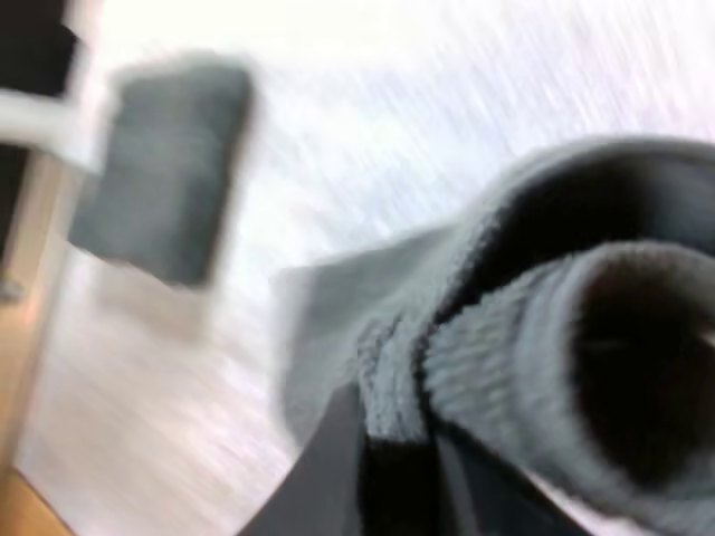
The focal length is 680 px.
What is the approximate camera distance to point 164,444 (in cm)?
45.5

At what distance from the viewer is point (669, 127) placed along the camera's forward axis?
275 millimetres

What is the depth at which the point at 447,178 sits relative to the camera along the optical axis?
1.116ft

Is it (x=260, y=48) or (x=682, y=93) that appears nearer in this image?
(x=682, y=93)

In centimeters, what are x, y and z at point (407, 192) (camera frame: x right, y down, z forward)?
(2.2, -4.5, 35.5)

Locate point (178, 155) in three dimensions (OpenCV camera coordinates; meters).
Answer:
(-0.120, -0.079, 0.438)

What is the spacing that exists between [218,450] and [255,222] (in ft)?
0.47

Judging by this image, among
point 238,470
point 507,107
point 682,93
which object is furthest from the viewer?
point 238,470

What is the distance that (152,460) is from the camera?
0.46 metres

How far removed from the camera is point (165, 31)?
518 millimetres

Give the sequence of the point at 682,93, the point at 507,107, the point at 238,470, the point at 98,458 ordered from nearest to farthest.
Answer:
the point at 682,93 < the point at 507,107 < the point at 238,470 < the point at 98,458

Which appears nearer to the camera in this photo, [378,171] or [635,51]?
[635,51]

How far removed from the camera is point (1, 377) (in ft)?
1.90

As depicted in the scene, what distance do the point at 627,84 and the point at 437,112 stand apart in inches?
3.75

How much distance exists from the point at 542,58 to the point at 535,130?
0.109 ft

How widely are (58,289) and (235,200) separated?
0.723 feet

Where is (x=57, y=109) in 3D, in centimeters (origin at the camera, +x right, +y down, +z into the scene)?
(-43.4, -23.8, 96.7)

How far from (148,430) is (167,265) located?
0.12 metres

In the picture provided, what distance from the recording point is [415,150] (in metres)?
0.35

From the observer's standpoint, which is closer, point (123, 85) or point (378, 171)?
point (378, 171)

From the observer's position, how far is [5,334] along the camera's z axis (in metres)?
0.58

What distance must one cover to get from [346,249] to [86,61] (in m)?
0.36

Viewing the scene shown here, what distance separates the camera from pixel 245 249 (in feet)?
1.42
